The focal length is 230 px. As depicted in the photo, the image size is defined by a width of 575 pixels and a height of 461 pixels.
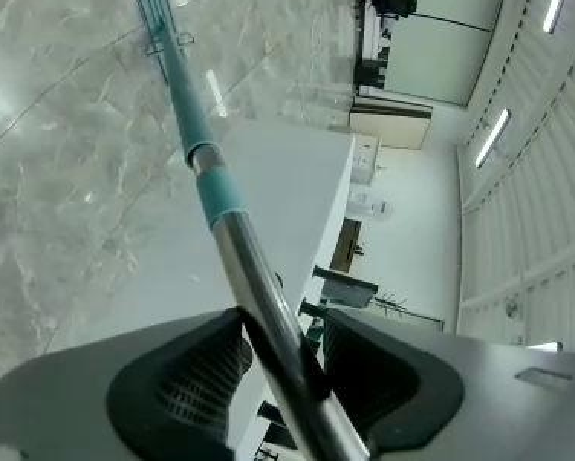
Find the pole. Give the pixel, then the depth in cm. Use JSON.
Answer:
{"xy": [269, 316], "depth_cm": 10.3}

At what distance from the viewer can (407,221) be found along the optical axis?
4227mm

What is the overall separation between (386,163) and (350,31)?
2.886 meters

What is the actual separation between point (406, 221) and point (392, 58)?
3.486m

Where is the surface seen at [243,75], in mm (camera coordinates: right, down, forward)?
(-214, -748, 963)

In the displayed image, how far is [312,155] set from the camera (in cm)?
87.0

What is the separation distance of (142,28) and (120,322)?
0.910m

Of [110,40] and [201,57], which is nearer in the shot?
[110,40]

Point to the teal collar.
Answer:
(213, 187)

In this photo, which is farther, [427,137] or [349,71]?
[427,137]

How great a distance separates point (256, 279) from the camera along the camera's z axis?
0.106 metres

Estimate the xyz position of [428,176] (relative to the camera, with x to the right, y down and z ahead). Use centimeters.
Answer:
(317.6, -113.6, 460.8)

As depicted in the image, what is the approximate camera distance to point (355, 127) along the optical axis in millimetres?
4959

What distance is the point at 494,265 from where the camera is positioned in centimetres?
294.9

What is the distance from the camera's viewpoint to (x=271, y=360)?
0.098 meters

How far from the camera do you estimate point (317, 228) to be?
2.379 ft

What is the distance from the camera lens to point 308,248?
0.700m

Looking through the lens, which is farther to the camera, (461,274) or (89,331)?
(461,274)

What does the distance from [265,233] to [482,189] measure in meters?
4.556
